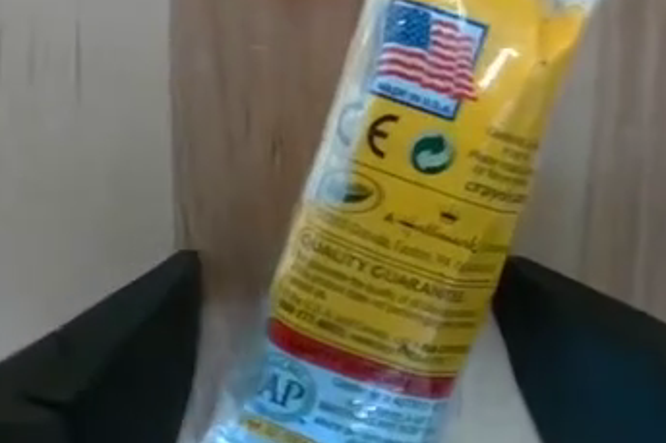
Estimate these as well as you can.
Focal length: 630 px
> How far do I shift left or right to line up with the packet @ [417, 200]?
right: 0.7cm
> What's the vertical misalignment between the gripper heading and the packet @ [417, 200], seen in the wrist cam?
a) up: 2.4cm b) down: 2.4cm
a
